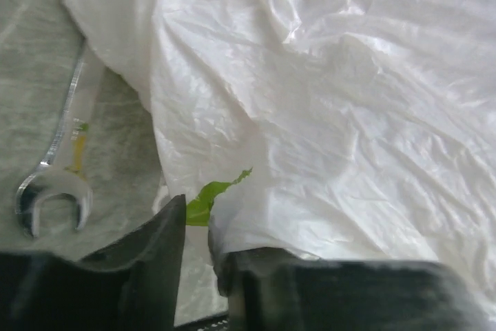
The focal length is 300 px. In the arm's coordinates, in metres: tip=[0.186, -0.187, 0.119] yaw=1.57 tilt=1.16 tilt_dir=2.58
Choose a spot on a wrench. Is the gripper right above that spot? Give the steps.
Wrench: at (52, 193)
Where the gripper would land: (92, 189)
Offset right in the image ~ -0.029 m
Offset up in the image ~ -0.001 m
Image right, in the arm's axes = (cos(yaw), sin(yaw)) = (cos(1.57), sin(1.57)) = (0.001, 1.000)
Image up, in the arm's axes = (-sin(yaw), cos(yaw)) = (-1.000, 0.001)
Move = offset right * image right + offset up * image up = -0.029 * (0.001, 1.000) + (-0.001) * (-1.000, 0.001) = (0.001, -0.029) m
Goal = tip + move = (0.186, -0.187) + (0.001, -0.029) = (0.187, -0.216) m
Distance to move = sqrt(0.001**2 + (-0.029)**2) = 0.029 m
Lined up (within 0.02 m)? 0.029 >= 0.02, so no
